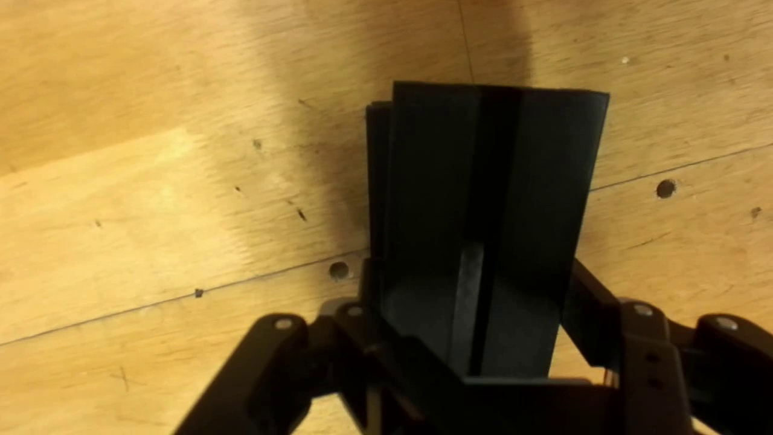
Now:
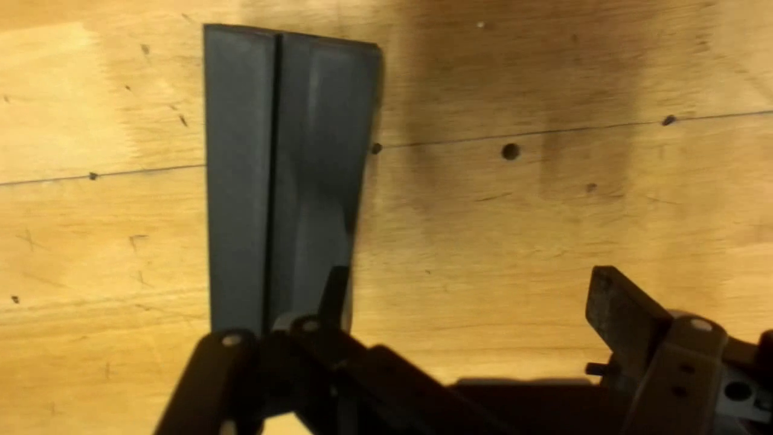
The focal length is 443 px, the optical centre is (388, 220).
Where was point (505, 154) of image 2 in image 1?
[659, 193]
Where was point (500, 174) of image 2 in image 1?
[655, 215]
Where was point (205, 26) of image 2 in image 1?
[369, 109]
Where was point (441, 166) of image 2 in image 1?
[589, 217]
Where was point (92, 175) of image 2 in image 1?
[197, 292]
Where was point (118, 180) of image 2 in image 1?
[227, 293]
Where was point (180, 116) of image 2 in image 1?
[298, 210]
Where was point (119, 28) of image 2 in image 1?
[228, 127]
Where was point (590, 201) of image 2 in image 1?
[755, 227]
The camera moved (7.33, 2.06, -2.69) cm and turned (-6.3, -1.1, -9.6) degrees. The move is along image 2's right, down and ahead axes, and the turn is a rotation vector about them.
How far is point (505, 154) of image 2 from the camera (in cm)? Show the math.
Match in image 1: (659, 193)
Lens distortion: small
Without the rotation = (659, 193) rotated by (6.3, 1.1, 9.6) degrees = (678, 191)
Disparity in x = 678 − 505 = 173 px
Pixels from centre = 678 − 388 = 290 px
Depth = (focal length × move right − pixels from centre × move ahead) / disparity = (443 × 7.33 − 290 × (-2.69)) / 173 = (3247.19 − (-780.1)) / 173 = 4027.29 / 173 = 23.3 cm
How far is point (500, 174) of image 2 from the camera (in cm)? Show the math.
Match in image 1: (655, 215)
Lens distortion: small
Without the rotation = (655, 215) rotated by (6.3, 1.1, 9.6) degrees = (668, 212)
Disparity in x = 668 − 500 = 168 px
Pixels from centre = 668 − 388 = 280 px
Depth = (focal length × move right − pixels from centre × move ahead) / disparity = (443 × 7.33 − 280 × (-2.69)) / 168 = (3247.19 − (-753.2)) / 168 = 4000.39 / 168 = 23.8 cm
